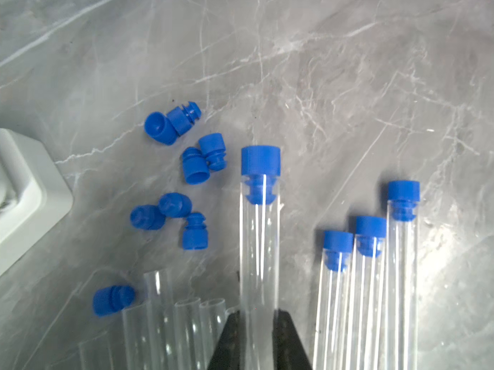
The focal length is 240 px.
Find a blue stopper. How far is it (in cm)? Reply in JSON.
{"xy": [195, 167], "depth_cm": 14.8}
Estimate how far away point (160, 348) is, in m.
0.150
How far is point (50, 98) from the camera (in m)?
0.190
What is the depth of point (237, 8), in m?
0.174
